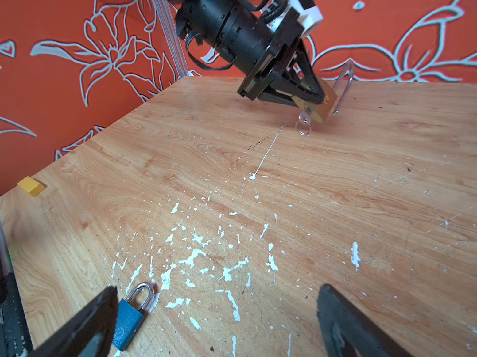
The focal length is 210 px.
the padlock distance along gripper axis	7.9 cm
left/right shift for the padlock	Left 9.6 cm
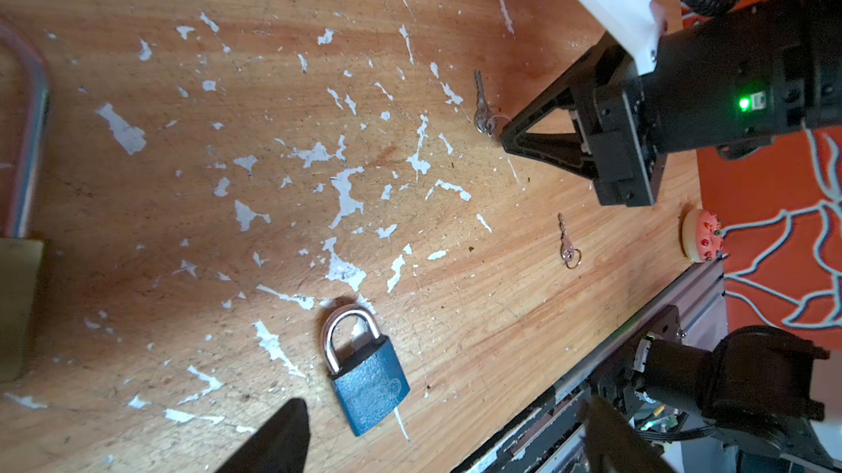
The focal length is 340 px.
the blue padlock distance along gripper axis	6.8 cm
left/right shift for the blue padlock	Left 3.8 cm
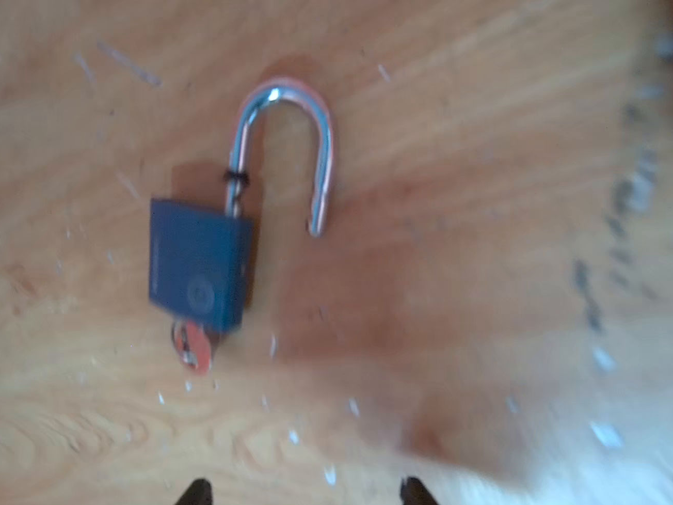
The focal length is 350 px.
the dark blue padlock @ x=200, y=239 distance along gripper axis	4.3 cm
left/right shift for the dark blue padlock @ x=200, y=239	Left 3.1 cm
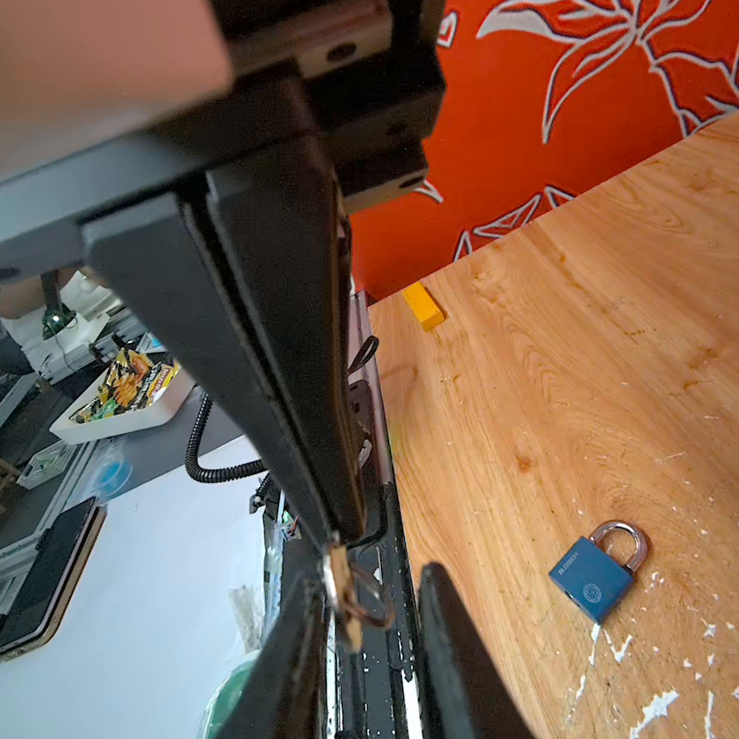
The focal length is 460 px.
the padlock distance along gripper axis	13.3 cm
left/right shift for the padlock	Right 14.3 cm
